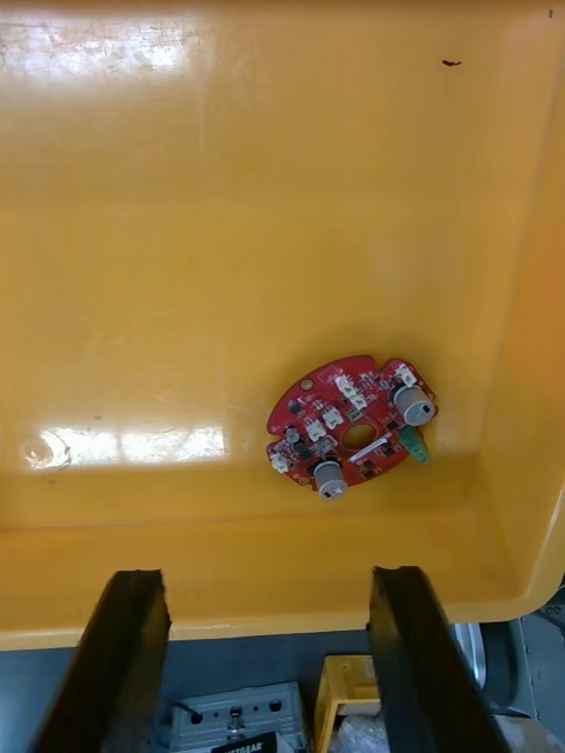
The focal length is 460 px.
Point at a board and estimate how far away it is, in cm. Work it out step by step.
Pixel: (350, 425)
Opposite edges: (268, 458), (430, 389)
Size in pixels = √((430 - 268)² + (458 - 389)²) = 176 px
Physical size ≈ 9.3 cm
Distance from the camera = focal length · physical size / size in pixels = 460 · 9.3 / 176 = 24.3 cm
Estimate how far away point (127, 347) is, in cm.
23.2
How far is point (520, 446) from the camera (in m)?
0.23
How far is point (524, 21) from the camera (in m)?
0.18
